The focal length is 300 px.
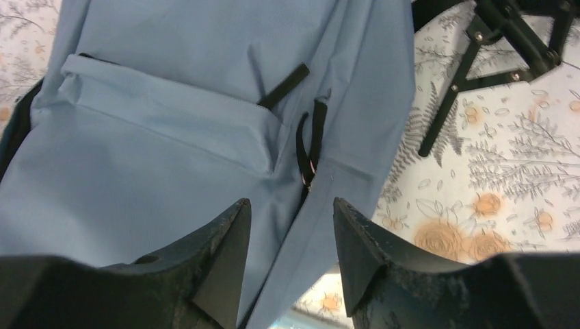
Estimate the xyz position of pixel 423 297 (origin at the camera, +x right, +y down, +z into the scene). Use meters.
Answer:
(0.022, 0.022, 0.050)

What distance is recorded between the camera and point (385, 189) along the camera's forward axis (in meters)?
0.284

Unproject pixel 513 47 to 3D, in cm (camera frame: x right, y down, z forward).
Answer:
(16.0, -8.7, 21.2)

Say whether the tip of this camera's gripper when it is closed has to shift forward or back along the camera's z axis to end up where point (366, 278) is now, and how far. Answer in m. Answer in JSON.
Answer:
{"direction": "back", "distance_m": 0.067}

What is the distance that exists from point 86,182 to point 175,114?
0.105 metres

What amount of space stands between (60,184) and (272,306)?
0.697ft

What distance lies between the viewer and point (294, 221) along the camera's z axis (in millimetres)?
210

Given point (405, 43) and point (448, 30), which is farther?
point (448, 30)

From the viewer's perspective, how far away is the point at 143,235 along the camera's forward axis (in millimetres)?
233

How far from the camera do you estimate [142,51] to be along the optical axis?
10.90 inches

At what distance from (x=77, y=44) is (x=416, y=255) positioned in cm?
35.8

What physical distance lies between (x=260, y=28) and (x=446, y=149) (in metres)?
0.194

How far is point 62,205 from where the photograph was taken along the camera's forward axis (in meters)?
0.248

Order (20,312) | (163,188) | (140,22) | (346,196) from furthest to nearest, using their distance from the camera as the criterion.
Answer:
(140,22)
(163,188)
(346,196)
(20,312)

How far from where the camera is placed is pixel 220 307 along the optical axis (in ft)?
0.299

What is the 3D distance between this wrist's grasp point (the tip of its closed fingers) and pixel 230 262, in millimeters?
53

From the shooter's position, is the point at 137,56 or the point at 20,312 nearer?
the point at 20,312

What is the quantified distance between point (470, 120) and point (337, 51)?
0.139 meters

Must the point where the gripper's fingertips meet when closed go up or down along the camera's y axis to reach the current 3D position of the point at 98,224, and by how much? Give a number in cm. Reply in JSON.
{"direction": "down", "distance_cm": 2.8}

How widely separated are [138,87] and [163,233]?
0.384 feet

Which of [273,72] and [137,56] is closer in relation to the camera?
[273,72]

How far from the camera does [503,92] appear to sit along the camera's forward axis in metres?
0.258

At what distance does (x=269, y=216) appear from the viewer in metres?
0.216

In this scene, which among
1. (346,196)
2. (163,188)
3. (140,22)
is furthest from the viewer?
(140,22)

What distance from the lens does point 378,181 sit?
8.55 inches

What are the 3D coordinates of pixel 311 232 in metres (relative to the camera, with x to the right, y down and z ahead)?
(0.013, 0.045, 0.209)

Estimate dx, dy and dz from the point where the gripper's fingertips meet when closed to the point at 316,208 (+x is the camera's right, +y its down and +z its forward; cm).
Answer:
(1.8, 1.1, 6.6)
